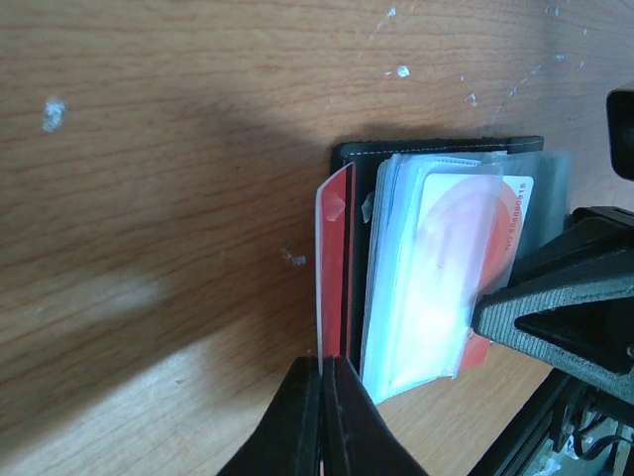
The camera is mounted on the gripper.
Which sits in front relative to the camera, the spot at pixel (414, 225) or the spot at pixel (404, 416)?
the spot at pixel (414, 225)
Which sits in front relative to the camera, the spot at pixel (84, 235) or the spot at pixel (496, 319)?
the spot at pixel (84, 235)
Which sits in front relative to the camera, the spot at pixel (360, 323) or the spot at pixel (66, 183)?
the spot at pixel (66, 183)
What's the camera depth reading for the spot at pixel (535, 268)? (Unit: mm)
~165 millimetres
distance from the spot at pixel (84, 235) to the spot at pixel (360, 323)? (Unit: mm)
~90 millimetres
